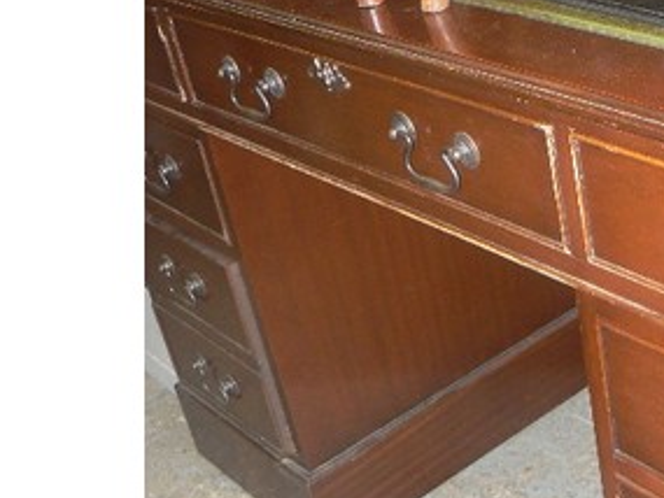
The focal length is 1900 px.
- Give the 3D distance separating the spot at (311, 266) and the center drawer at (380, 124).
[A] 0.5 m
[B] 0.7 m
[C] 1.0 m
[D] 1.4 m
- B
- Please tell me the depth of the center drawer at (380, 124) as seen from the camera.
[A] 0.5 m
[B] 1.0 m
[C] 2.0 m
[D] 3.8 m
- C
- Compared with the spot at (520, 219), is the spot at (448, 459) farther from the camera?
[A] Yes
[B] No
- A
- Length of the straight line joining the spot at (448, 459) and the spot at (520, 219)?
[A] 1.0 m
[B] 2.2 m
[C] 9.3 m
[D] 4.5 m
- A
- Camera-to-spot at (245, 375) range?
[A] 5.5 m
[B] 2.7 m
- B
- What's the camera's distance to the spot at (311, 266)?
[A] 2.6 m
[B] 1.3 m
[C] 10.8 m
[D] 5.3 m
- A
